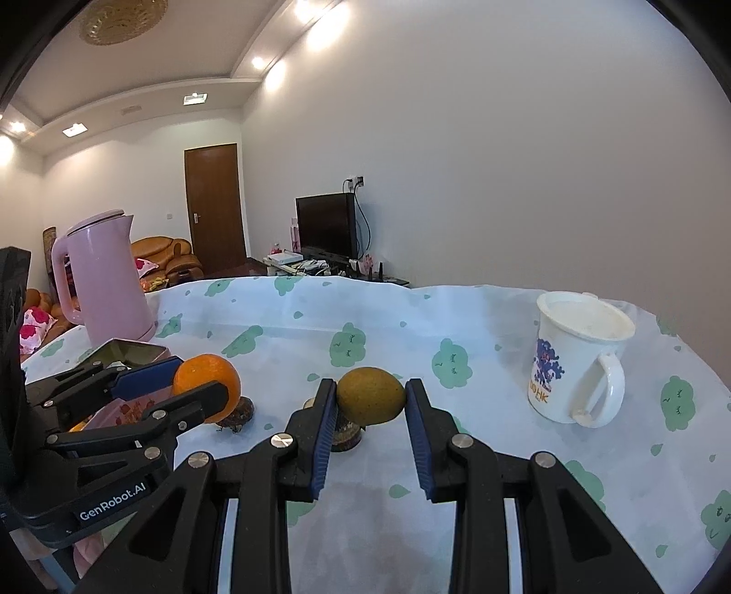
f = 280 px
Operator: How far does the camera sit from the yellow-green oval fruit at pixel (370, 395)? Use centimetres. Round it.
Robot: 11
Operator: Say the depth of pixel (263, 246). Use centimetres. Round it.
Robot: 350
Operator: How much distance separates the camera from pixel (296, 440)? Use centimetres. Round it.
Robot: 8
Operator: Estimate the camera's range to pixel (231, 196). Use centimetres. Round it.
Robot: 373
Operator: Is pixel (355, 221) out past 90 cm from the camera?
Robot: yes
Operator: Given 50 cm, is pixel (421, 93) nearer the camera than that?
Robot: no
